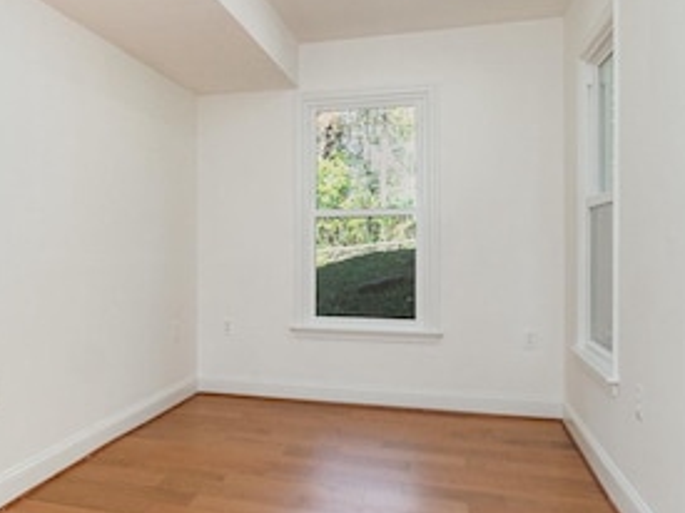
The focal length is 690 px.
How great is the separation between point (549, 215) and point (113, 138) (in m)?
2.72

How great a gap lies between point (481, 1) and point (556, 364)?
7.36ft

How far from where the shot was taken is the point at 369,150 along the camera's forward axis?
15.9ft

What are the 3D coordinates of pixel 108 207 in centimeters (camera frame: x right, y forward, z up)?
(-126, 350, 26)

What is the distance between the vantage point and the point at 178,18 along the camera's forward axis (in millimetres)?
3108

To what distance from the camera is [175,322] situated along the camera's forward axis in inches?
176

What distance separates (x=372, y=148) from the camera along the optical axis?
4834 millimetres

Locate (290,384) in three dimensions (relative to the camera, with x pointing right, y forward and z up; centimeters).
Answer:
(-40, 485, -88)

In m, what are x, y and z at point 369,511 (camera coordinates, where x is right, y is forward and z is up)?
(0.08, 2.91, -1.02)

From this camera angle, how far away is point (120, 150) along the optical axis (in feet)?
11.9

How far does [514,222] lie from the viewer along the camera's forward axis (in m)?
4.65

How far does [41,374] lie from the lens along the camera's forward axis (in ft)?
9.43

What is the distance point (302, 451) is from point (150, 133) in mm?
2034

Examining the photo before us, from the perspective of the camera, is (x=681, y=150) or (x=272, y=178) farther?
(x=272, y=178)

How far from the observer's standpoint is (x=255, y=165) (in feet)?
15.8

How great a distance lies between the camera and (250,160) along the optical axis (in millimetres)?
4822

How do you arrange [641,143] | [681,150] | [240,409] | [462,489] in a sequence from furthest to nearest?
[240,409] → [462,489] → [641,143] → [681,150]

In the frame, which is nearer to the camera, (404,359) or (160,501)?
(160,501)

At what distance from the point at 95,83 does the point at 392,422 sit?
2643mm

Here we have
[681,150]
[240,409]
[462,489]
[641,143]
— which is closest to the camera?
[681,150]

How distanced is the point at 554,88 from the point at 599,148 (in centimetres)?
82

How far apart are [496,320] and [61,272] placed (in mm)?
2803
